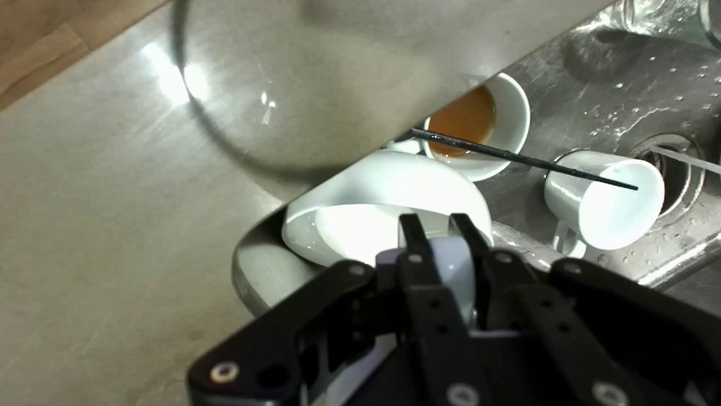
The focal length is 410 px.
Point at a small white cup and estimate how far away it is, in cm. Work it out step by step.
Location: (606, 215)
Endpoints: (598, 152), (612, 249)
Span in the image = √((612 - 598)² + (249 - 152)²) = 98 px
Real span ≈ 9.3 cm
Distance = focal length · real span / span in the image = 410 · 9.3 / 98 = 38.9 cm
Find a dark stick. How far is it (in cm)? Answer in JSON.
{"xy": [429, 136], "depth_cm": 30.7}
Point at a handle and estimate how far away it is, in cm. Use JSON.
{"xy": [566, 243], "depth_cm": 41.1}
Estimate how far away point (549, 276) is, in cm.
12.3
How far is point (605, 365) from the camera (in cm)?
7.7
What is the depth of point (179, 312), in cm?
20.4
